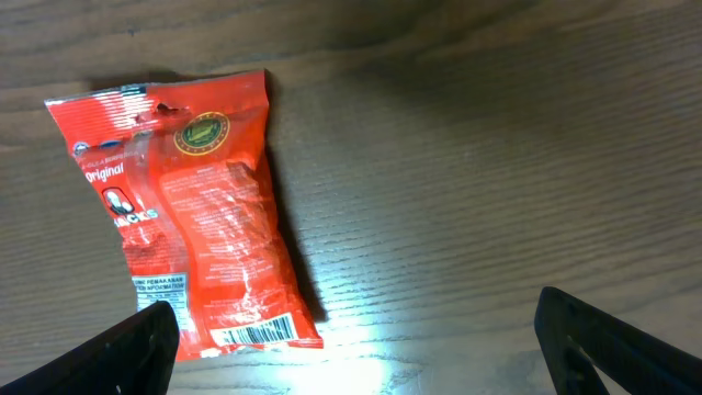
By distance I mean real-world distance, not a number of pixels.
Q1. Straight-line distance, pixel [57, 79] to pixel [470, 46]? Answer in a sentence.
A1. A straight line from pixel [57, 79] to pixel [470, 46] would be 23.9 centimeters long.

Q2. How much is the distance from pixel [645, 185] to pixel [488, 66]? Answer in a sentence.
A2. The 3D distance between pixel [645, 185] and pixel [488, 66] comes to 11.3 centimeters.

Q3. Which is further off, pixel [57, 79] or pixel [207, 165]? Answer in a sentence.
A3. Given pixel [57, 79] and pixel [207, 165], the farther one from the lens is pixel [57, 79].

Q4. Calculate the distance from pixel [207, 165] to pixel [528, 301]. Answer in a sentence.
A4. The distance separating pixel [207, 165] and pixel [528, 301] is roughly 19.7 centimeters.

Q5. Estimate the distance between the camera and pixel [488, 66]. Answer in a sentence.
A5. The depth of pixel [488, 66] is 19.6 centimeters.

Q6. How far away from the viewer does pixel [645, 185] sit? Answer in a sentence.
A6. Pixel [645, 185] sits 20.0 centimeters from the camera.

Q7. Checking: how far is pixel [665, 115] from my camera right now? Answer in a sentence.
A7. Pixel [665, 115] sits 19.5 centimeters from the camera.

